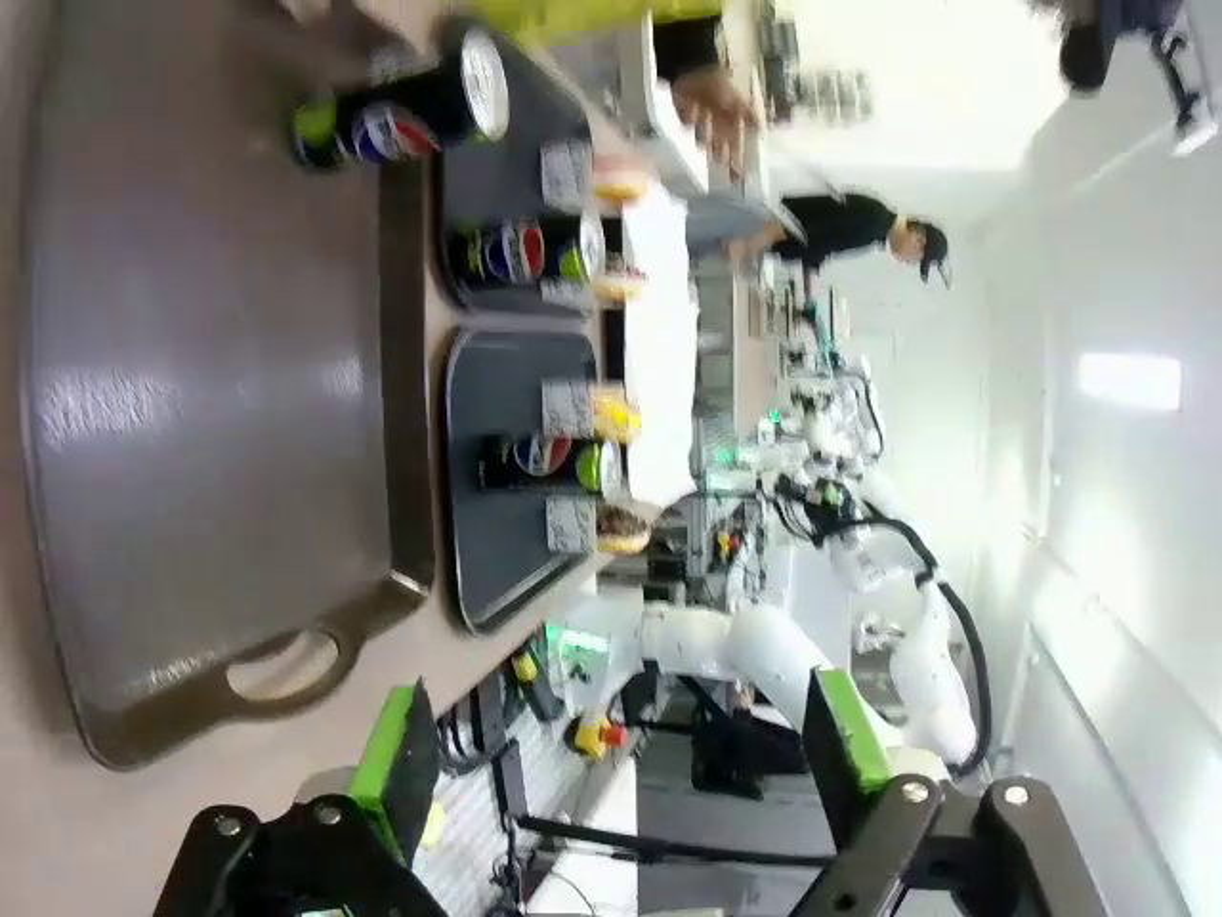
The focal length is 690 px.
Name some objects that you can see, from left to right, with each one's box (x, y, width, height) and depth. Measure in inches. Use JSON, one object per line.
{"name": "dark gray tray", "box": [23, 0, 410, 768], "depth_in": 12.0}
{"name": "black soda can", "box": [292, 29, 218, 141], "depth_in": 11.5}
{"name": "dark gray tray", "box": [433, 17, 157, 302], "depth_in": 21.2}
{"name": "dark gray tray", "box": [445, 331, 151, 301], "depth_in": 24.5}
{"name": "black soda can", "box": [445, 214, 160, 74], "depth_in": 18.5}
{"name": "white paper label card", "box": [540, 141, 54, 69], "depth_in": 24.9}
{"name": "white paper label card", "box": [542, 380, 54, 57], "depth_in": 26.8}
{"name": "white paper label card", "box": [546, 497, 52, 57], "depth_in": 27.8}
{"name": "red emergency stop button", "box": [600, 724, 28, 23], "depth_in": 52.5}

